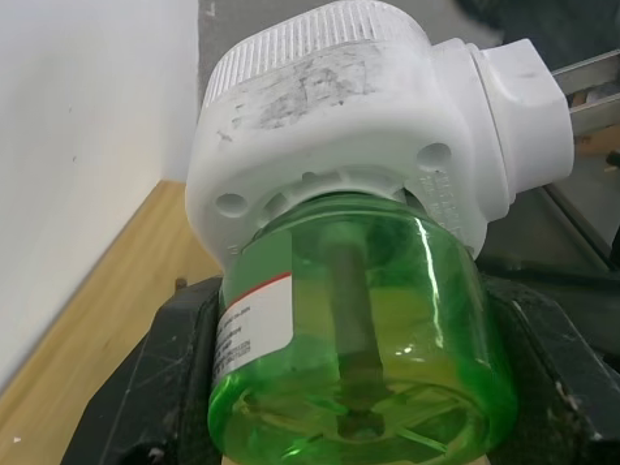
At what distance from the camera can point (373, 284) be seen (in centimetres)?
6.6

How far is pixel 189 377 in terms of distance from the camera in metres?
0.063

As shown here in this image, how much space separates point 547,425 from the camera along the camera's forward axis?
0.203 ft

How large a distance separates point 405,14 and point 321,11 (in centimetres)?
1.6

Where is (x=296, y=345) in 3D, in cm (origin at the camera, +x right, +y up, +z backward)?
(-0.2, -1.4, -6.2)

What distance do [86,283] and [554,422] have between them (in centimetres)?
40.9

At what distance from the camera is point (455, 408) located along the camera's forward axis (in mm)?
66

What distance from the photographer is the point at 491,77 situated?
9.4cm

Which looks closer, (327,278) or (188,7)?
(327,278)

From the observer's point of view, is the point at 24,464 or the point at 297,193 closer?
the point at 297,193

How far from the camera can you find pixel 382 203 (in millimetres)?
74

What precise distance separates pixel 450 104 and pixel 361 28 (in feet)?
0.069

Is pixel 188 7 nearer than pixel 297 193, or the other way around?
pixel 297 193

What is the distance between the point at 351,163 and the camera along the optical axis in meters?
0.081

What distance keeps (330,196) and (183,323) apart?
29 millimetres

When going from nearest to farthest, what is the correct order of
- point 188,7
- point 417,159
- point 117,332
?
point 417,159, point 117,332, point 188,7

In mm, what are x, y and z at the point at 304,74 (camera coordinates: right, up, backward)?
(-1, 26, -87)

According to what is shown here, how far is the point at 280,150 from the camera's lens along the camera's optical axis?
8.0cm

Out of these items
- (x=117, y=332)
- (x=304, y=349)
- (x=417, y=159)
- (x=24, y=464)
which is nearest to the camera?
(x=304, y=349)

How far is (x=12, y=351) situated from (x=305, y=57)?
0.303 metres

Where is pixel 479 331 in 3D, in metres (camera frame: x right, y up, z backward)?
(0.022, -0.013, -0.067)

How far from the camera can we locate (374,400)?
0.063 meters

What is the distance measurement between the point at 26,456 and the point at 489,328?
11.69 inches
